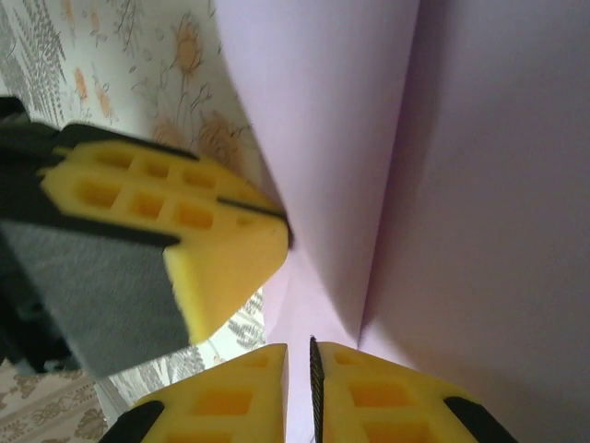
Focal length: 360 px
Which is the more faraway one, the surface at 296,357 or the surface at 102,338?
surface at 296,357
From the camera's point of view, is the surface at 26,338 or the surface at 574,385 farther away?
surface at 26,338
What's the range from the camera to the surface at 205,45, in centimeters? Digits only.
11.8
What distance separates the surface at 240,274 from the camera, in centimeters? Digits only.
9.9
